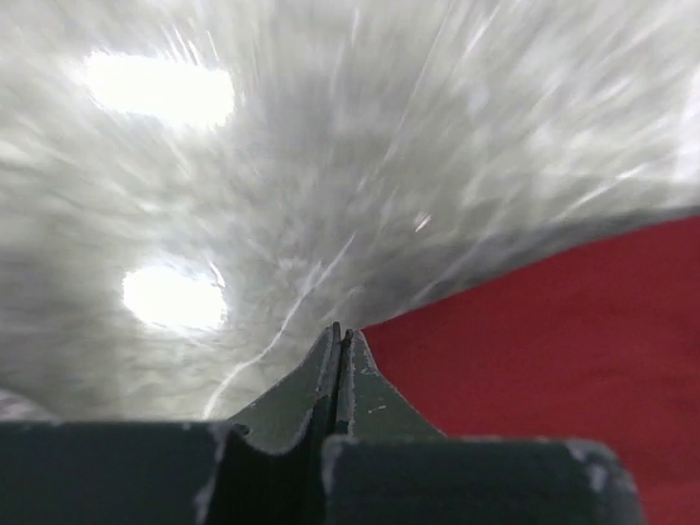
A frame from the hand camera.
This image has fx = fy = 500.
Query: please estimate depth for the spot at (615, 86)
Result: I'd estimate 24.6 cm.
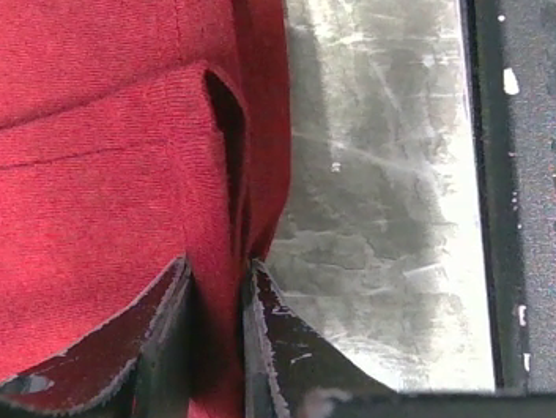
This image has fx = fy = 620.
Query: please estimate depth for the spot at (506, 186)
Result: I'd estimate 14.0 cm.
